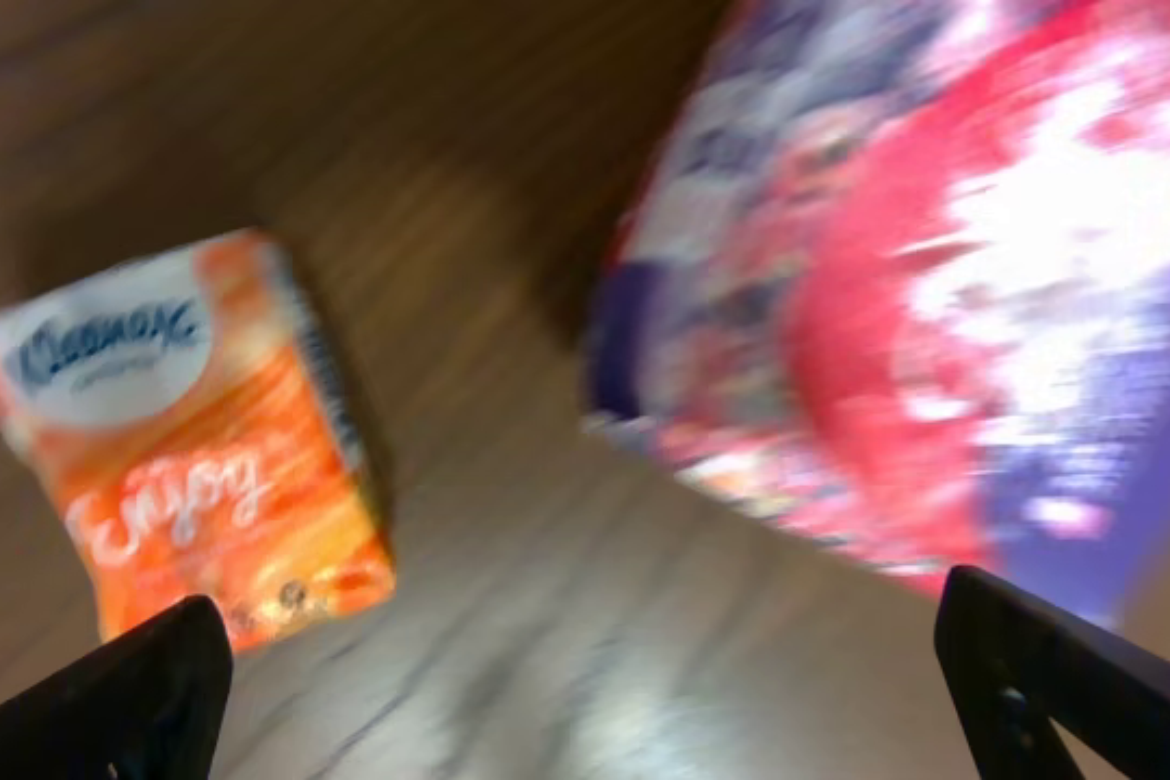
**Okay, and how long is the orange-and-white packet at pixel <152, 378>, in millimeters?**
74 mm

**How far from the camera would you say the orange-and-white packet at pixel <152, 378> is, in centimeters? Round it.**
12 cm

